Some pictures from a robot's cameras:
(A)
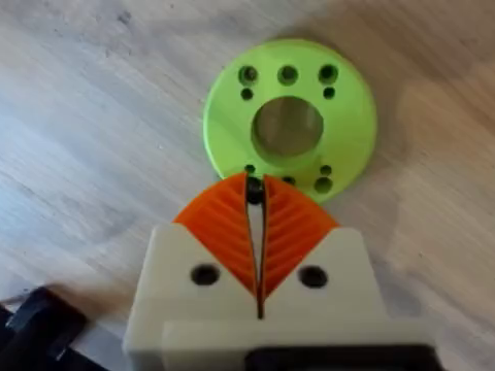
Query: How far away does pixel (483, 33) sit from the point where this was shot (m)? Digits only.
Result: 0.188
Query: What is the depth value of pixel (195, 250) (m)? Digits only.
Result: 0.152
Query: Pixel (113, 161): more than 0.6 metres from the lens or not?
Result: nope
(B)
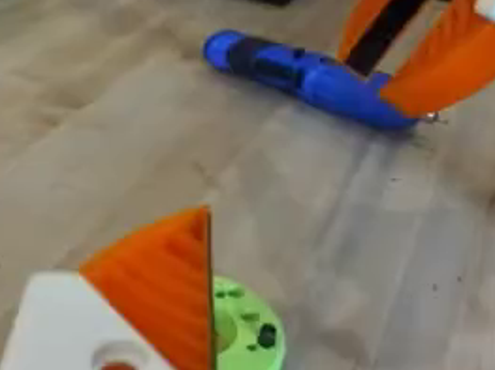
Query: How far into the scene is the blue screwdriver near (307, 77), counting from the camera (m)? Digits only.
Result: 0.616
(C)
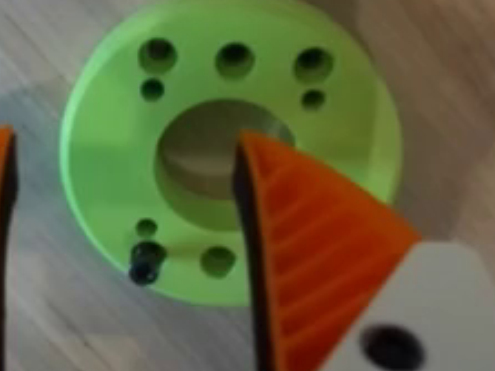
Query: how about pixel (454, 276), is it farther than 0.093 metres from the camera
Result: yep
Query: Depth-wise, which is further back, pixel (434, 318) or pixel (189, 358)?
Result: pixel (189, 358)
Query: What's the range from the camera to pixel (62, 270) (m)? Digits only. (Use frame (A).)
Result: 0.277
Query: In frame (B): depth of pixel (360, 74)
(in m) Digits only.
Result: 0.338
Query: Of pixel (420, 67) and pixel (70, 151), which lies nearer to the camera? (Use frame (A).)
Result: pixel (420, 67)
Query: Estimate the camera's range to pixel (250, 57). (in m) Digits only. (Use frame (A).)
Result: 0.192
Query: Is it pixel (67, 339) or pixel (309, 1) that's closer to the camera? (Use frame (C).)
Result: pixel (309, 1)
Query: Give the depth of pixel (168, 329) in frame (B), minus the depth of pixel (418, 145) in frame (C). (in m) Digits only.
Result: -0.123
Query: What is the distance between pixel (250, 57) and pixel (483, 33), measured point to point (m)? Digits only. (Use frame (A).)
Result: 0.118
